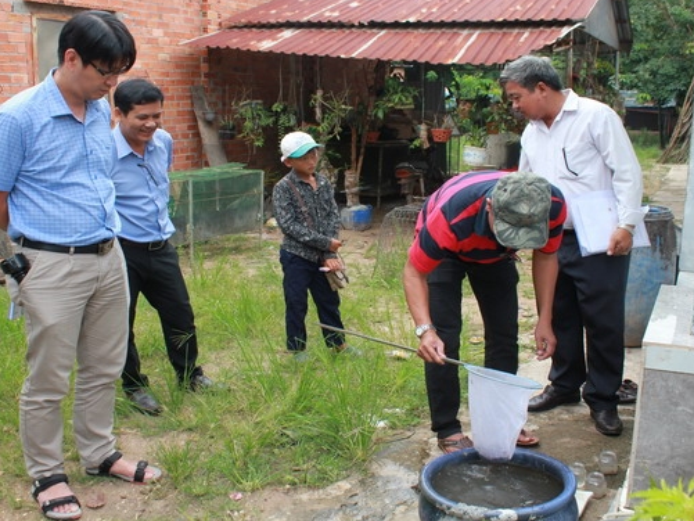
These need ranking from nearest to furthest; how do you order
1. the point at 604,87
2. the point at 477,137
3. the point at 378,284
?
the point at 378,284 → the point at 477,137 → the point at 604,87

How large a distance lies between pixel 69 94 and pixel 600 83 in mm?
11948

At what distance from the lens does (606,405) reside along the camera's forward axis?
12.7 ft

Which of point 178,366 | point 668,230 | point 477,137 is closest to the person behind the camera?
point 178,366

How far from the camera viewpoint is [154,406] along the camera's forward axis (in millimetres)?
4135

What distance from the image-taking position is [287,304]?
4825 millimetres

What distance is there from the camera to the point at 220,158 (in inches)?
417

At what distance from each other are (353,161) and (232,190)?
2.82m

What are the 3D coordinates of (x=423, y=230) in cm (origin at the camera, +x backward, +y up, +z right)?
(-309, 12, 30)

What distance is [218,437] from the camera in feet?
12.7

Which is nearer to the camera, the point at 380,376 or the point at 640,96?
the point at 380,376

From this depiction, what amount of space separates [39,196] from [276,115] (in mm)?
8181

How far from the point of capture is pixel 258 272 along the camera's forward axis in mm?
7324

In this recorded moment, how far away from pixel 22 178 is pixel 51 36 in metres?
6.01

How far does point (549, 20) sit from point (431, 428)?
6403 millimetres

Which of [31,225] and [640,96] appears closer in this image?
[31,225]

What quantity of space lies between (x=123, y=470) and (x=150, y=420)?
601mm

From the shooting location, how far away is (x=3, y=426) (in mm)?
3904

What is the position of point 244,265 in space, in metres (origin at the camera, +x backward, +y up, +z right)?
(-7.96, -0.05, -1.05)

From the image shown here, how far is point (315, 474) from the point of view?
3537mm

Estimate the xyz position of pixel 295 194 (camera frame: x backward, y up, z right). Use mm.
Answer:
(-4678, 395, -308)

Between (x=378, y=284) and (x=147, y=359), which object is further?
(x=378, y=284)

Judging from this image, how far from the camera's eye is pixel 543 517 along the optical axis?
2367mm
